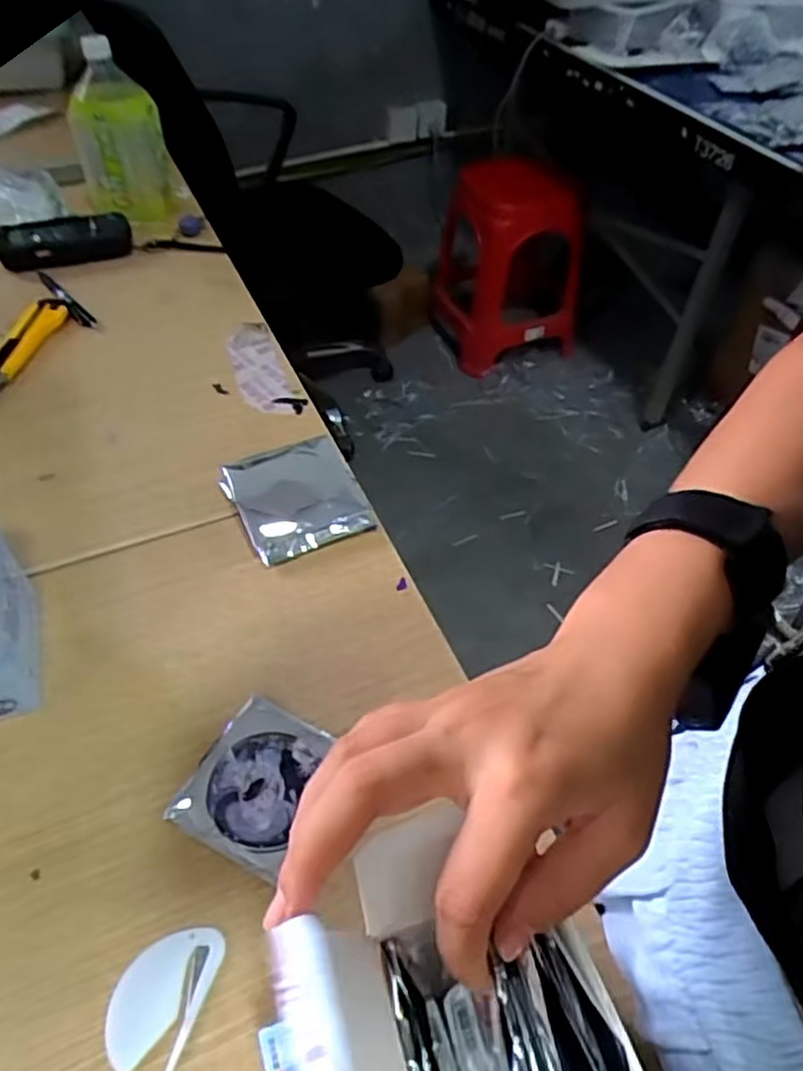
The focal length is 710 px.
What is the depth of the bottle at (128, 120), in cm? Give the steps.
Endpoints: (92, 34), (148, 227)
Actual size: about 25.4 cm
Size in pixels = sqrt((148 - 92)^2 + (227 - 34)^2) = 201 px
Depth = focal length * actual size / size in pixels = 710 * 25.4 / 201 = 89.7 cm
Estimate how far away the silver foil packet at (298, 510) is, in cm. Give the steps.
Endpoints: (241, 521), (355, 477)
Actual size: about 10.2 cm
Size in pixels = sqrt((355 - 241)^2 + (521 - 477)^2) = 122 px
Depth = focal length * actual size / size in pixels = 710 * 10.2 / 122 = 59.4 cm
